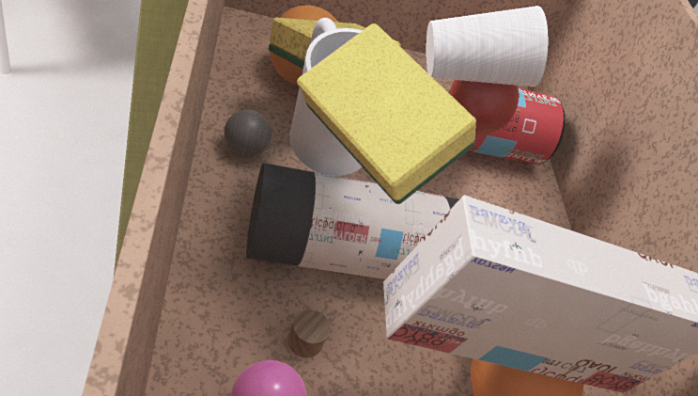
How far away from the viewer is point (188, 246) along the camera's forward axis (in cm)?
51.2

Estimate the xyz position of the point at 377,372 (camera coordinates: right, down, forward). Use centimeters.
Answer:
(2.1, 13.2, 48.5)

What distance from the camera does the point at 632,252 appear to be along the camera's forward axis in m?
0.386

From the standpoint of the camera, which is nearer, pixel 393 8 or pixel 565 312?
pixel 565 312

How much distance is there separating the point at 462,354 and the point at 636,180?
27.5 centimetres

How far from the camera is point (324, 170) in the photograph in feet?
1.664

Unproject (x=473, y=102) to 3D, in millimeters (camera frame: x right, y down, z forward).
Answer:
(110, -84, 570)

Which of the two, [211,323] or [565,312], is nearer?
[565,312]

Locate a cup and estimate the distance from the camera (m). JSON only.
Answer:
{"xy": [489, 47], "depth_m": 0.518}

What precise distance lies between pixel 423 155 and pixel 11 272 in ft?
4.175

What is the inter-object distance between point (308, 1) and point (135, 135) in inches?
10.69

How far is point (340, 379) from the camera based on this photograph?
0.473 metres

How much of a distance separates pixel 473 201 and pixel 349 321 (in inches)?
7.88

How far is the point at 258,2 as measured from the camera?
2.409ft

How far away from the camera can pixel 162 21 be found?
2.276ft

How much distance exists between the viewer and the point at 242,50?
0.694m

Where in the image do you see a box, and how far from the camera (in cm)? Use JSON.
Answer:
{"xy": [548, 300], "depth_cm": 35.1}

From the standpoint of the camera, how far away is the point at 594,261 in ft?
1.186

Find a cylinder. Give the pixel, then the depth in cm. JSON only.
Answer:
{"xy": [308, 333], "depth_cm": 46.5}

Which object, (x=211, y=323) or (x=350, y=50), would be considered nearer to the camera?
(x=350, y=50)
